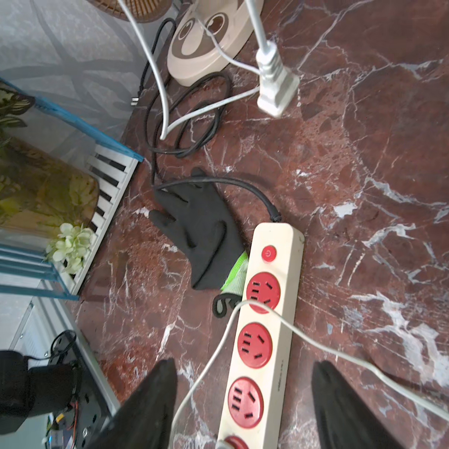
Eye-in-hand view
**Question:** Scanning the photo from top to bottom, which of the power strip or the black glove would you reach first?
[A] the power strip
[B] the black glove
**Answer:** B

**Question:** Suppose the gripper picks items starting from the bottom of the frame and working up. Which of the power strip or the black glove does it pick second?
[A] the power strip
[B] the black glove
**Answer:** B

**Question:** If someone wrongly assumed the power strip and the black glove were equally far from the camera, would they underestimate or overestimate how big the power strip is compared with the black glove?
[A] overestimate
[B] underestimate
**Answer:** A

